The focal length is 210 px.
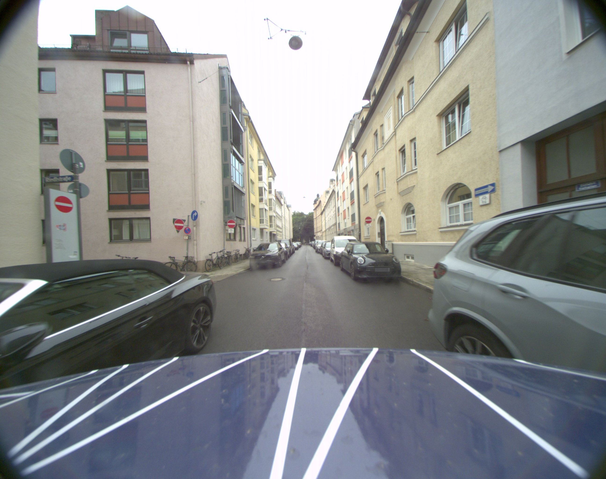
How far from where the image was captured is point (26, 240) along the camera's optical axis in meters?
4.55

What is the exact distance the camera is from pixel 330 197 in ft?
151

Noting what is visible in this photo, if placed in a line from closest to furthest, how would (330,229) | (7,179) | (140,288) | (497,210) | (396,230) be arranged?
(140,288) < (7,179) < (497,210) < (396,230) < (330,229)

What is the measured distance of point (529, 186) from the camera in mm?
5493

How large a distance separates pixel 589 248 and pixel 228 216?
1532 cm

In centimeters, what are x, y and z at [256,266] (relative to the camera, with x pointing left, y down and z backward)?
(287, 148, -1283)

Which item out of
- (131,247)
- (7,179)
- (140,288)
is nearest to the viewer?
(140,288)

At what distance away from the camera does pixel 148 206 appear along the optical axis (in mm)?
11501

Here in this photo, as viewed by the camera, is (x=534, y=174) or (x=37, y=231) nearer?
(x=37, y=231)

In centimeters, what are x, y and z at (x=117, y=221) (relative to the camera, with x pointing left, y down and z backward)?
(1005, -110, -1142)

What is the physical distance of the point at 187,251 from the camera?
11551 mm

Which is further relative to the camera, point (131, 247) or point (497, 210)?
point (131, 247)

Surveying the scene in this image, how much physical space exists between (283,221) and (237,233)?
36910 mm

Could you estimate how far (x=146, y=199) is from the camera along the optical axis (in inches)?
456

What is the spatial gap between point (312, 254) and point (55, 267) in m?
21.4

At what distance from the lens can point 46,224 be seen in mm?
4800

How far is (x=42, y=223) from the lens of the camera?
15.6 feet

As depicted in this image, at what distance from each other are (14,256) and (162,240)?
24.4ft

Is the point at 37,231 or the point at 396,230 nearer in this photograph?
the point at 37,231

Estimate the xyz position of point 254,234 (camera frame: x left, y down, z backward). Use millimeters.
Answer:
(5790, -834, -24760)

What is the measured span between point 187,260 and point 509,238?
41.9 feet

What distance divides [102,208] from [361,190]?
1984cm

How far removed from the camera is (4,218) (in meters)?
4.23
